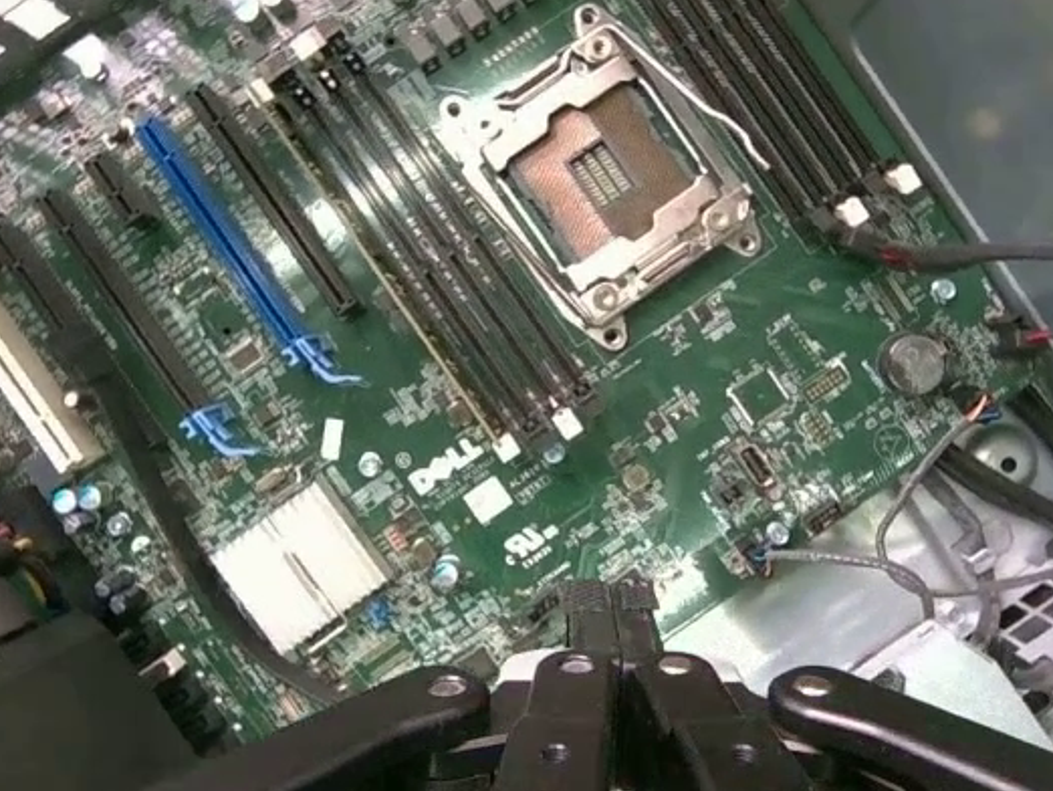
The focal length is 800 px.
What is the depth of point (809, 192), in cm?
26.8
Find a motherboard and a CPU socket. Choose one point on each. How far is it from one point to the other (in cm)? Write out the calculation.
Motherboard: at (390, 293), depth ≈ 26.4 cm
CPU socket: at (600, 172), depth ≈ 27.0 cm
Offset across the image ≈ 8.1 cm
Depth offset = 27.0 - 26.4 = 0.6 cm
Distance = sqrt(offset across the image^2 + depth offset^2) = sqrt(8.1^2 + 0.6^2) = 8.1 cm
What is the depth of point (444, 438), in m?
0.27
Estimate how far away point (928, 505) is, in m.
0.29
